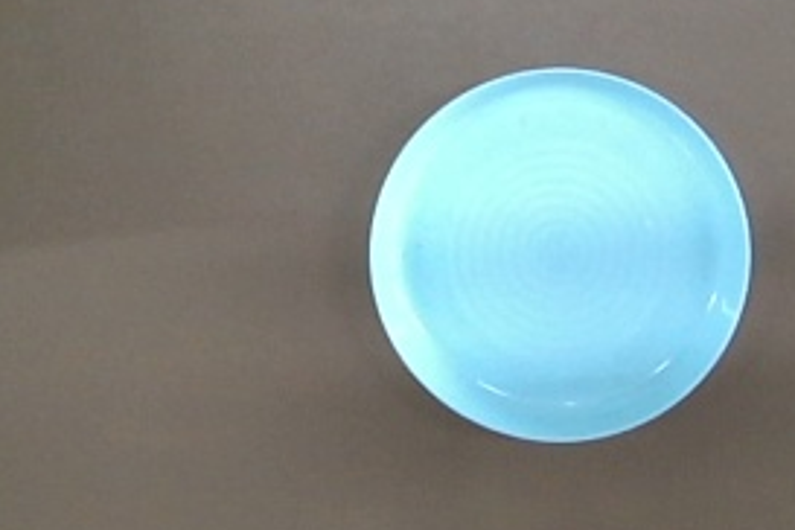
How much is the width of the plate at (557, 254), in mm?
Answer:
Approximately 184 mm.
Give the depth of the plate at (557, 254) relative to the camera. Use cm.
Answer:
Approximately 56.6 cm.
